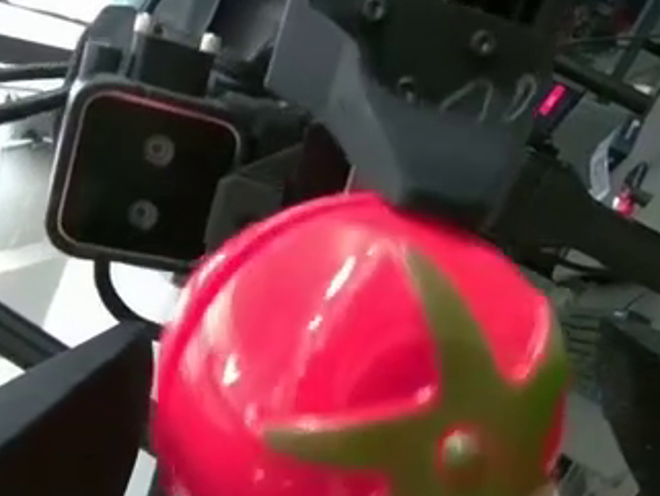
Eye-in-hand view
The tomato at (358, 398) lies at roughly 7.0 centimetres from the camera.
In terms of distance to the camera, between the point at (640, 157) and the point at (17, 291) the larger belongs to the point at (17, 291).
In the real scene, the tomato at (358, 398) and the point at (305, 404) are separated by 0.6 centimetres, point to point.
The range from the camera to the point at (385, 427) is 7.0 centimetres.
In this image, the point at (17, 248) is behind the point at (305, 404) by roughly 314.0 centimetres.
